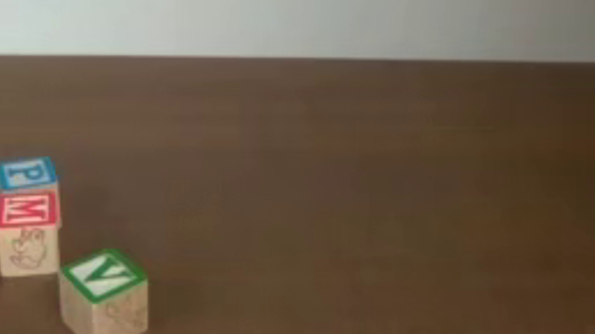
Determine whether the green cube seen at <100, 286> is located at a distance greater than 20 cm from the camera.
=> yes
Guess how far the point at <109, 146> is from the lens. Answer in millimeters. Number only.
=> 485
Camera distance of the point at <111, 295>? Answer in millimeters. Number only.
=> 317
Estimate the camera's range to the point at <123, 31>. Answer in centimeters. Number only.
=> 60.0
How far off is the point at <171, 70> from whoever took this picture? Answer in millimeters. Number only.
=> 598
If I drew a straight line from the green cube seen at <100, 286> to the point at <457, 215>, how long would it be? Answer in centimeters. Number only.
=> 22.7
